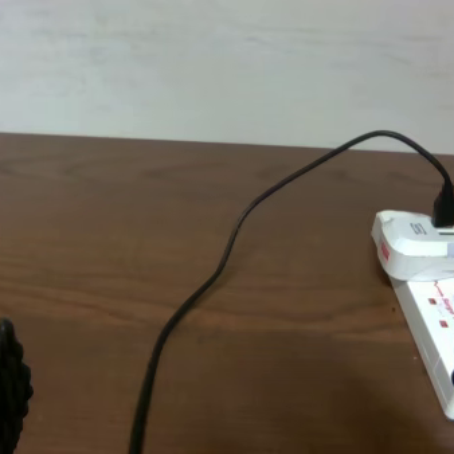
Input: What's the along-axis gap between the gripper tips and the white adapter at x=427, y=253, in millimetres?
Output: 206 mm
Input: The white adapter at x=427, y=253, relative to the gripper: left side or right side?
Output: right
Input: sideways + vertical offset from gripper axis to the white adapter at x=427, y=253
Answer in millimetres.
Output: right 141 mm, down 90 mm
